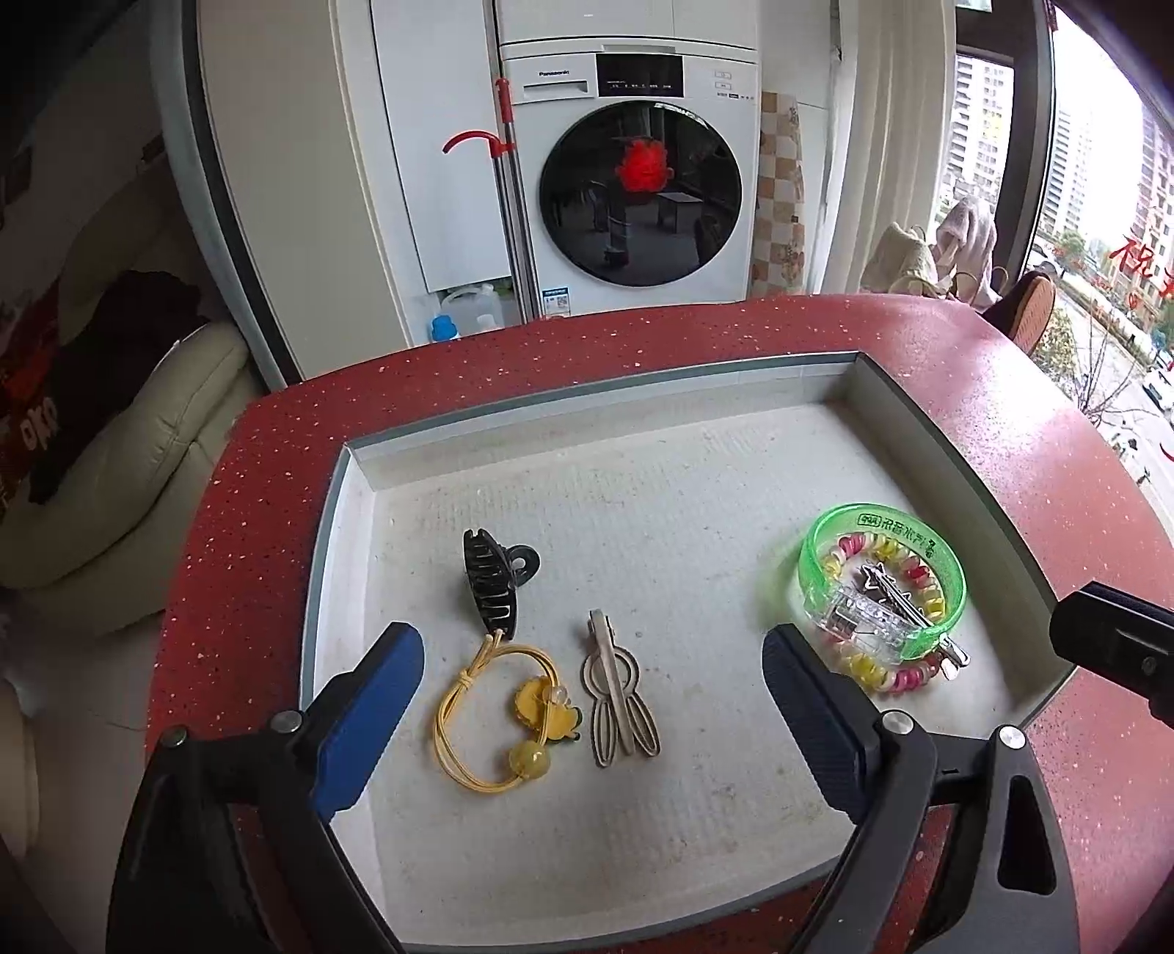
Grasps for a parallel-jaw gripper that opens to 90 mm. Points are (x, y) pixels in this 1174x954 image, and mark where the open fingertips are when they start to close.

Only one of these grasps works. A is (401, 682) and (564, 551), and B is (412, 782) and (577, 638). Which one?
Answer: B

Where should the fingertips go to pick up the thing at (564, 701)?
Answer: [[419, 768], [553, 639]]

